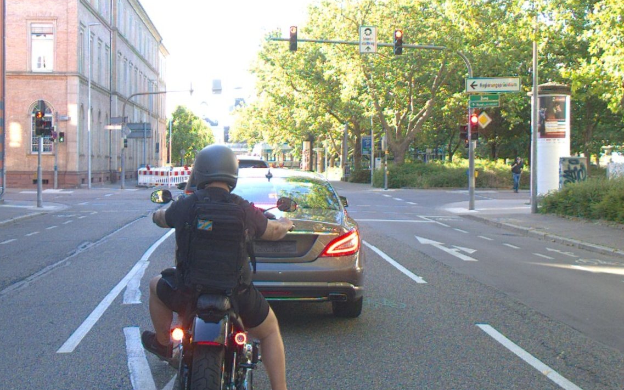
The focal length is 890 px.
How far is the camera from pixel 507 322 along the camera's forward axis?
28.9 feet

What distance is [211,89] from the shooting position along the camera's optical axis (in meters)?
51.4

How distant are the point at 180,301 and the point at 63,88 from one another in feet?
146

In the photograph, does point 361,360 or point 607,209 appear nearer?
point 361,360

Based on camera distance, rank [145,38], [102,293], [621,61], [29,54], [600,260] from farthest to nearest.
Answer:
[145,38], [29,54], [621,61], [600,260], [102,293]

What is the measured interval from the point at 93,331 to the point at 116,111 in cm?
5330

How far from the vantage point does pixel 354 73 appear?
57.9 meters

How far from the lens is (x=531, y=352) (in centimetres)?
742

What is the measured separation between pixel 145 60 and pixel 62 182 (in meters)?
31.5

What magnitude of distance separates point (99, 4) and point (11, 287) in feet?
151

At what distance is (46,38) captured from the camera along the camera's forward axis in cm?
5290

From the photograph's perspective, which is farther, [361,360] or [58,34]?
[58,34]

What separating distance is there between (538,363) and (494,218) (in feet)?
60.7

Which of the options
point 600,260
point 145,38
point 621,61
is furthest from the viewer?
point 145,38

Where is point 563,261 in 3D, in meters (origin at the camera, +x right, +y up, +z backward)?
(4.16, -1.04, -15.01)

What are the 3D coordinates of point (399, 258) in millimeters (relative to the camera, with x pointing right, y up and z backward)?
(1421, -980, -14702)

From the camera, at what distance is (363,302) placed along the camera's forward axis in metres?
8.79

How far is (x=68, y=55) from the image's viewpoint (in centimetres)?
4717

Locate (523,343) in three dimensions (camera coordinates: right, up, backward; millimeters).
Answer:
(1826, -1225, -7852)

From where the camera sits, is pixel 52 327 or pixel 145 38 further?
pixel 145 38

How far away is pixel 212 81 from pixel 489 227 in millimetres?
31194

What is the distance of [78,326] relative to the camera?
331 inches

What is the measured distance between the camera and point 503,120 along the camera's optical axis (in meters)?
61.7
